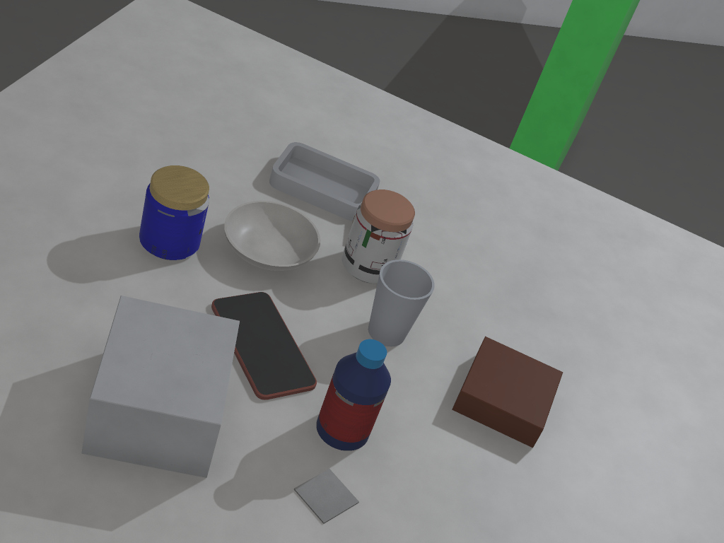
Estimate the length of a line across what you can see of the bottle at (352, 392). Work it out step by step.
Physical span ≈ 6.0 cm
Edges: (329, 383), (382, 405)
Span in the image = sqrt((382 - 329)^2 + (405 - 383)^2) = 57 px
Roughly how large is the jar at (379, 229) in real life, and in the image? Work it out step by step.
Physical span ≈ 11.8 cm
Edges: (361, 280), (394, 192)
Span in the image = sqrt((394 - 361)^2 + (280 - 192)^2) = 94 px
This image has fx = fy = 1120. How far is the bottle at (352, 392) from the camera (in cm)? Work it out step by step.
Depth = focal length * physical span / span in the image = 1120 * 6.0 / 57 = 117.9 cm
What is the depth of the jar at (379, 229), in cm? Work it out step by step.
Depth = focal length * physical span / span in the image = 1120 * 11.8 / 94 = 140.6 cm
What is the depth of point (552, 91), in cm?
276.2
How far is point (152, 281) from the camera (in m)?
1.34
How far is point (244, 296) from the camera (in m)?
1.34
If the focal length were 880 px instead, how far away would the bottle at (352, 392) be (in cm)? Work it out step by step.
Depth = focal length * physical span / span in the image = 880 * 6.0 / 57 = 92.6 cm
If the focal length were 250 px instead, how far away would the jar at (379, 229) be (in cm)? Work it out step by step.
Depth = focal length * physical span / span in the image = 250 * 11.8 / 94 = 31.4 cm
